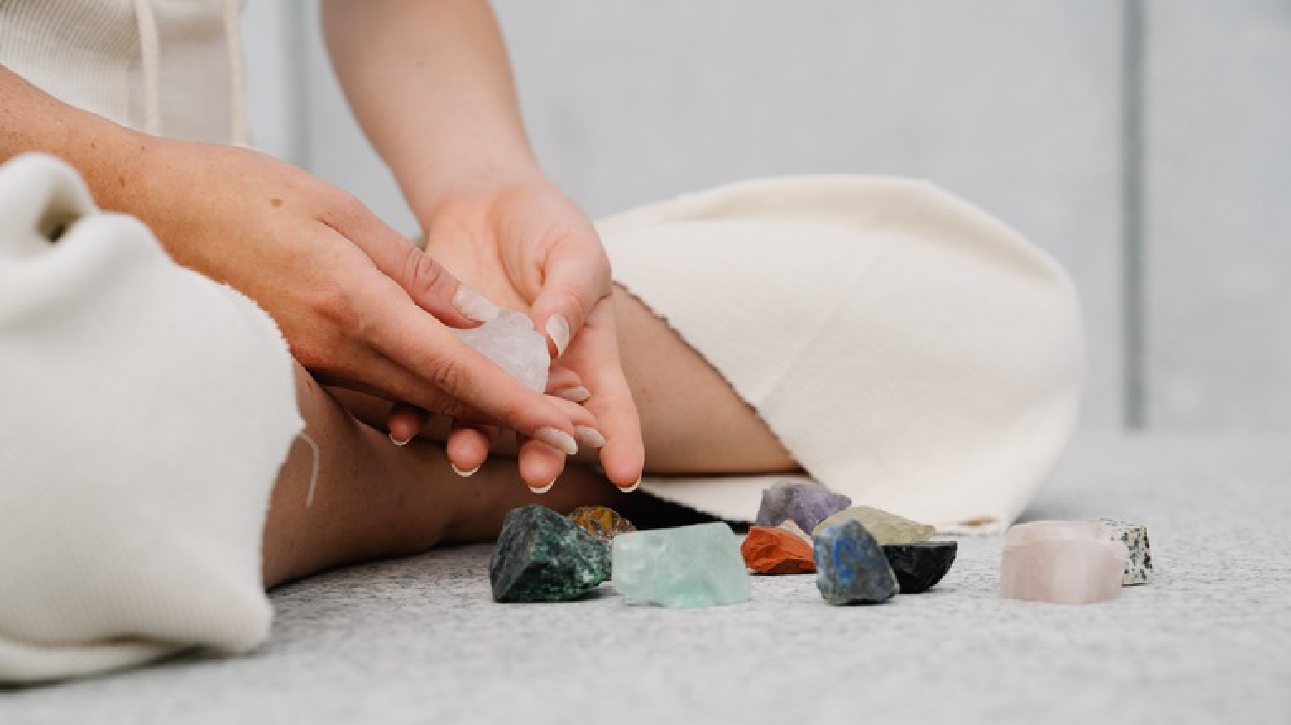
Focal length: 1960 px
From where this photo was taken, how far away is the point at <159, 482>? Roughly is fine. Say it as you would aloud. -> twenty-two inches
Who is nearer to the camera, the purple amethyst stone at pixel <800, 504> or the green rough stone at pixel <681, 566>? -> the green rough stone
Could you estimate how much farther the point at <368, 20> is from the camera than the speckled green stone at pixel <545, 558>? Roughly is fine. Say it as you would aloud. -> twelve inches
